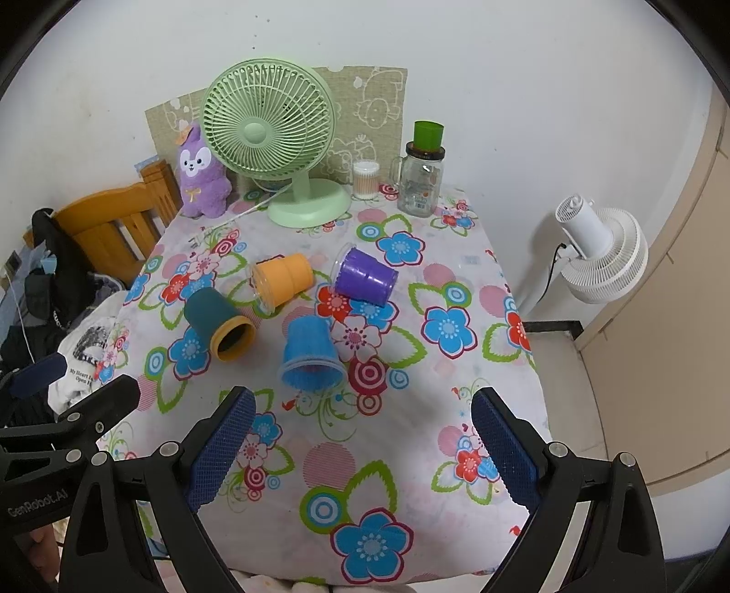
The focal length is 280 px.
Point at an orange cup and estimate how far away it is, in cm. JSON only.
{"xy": [279, 278], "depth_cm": 36.1}
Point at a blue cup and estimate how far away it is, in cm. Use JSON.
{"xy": [305, 359], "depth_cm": 27.2}
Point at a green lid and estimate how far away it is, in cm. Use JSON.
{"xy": [427, 132], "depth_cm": 40.2}
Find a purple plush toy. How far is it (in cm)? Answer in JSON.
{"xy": [204, 182], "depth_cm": 48.4}
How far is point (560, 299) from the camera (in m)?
1.033
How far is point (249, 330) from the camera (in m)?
0.357
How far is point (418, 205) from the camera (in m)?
0.510
